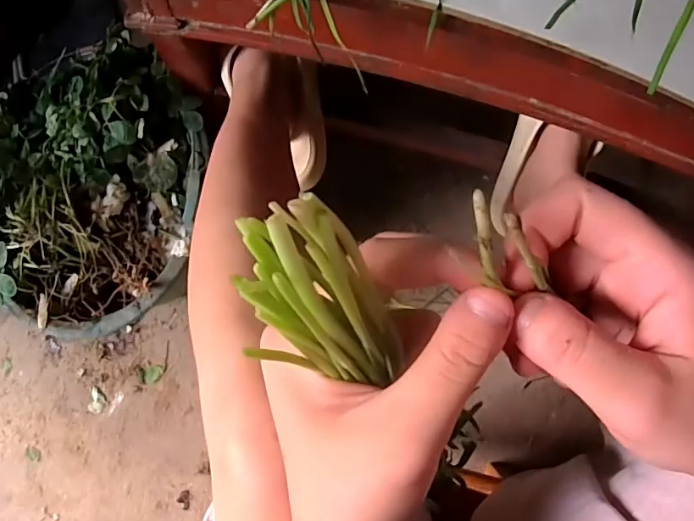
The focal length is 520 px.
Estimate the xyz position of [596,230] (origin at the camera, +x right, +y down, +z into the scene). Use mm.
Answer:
(70, -9, 135)

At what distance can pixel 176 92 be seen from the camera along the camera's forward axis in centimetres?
56.2

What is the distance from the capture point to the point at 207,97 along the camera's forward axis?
57.1 centimetres

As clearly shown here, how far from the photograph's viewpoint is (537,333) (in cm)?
13.3

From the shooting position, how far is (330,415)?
0.482ft

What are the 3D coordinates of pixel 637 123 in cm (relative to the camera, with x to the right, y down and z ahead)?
(24.0, -11.7, 37.7)

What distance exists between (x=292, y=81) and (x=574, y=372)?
0.482 meters

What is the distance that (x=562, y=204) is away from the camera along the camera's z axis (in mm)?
137

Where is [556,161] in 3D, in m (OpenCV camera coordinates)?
(0.216, -0.105, 0.506)

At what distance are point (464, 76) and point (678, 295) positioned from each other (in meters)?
0.323

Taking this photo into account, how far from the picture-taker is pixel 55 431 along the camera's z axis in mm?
803

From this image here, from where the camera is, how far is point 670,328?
12.6cm

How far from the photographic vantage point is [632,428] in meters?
0.121

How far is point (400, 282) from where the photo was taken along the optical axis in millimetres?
144
